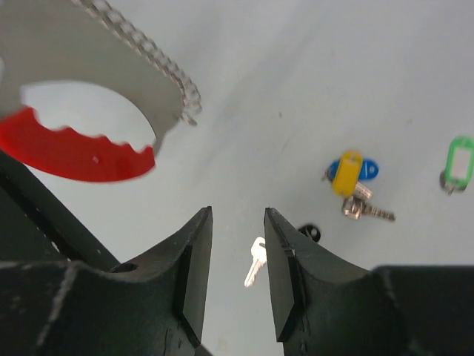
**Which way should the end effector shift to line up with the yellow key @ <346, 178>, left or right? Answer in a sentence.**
To line up with the yellow key @ <346, 178>, the gripper must shift right.

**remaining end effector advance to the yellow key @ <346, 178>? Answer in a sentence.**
The forward distance from the fingertips along the gripper's pointing direction to the yellow key @ <346, 178> is 10.5 cm.

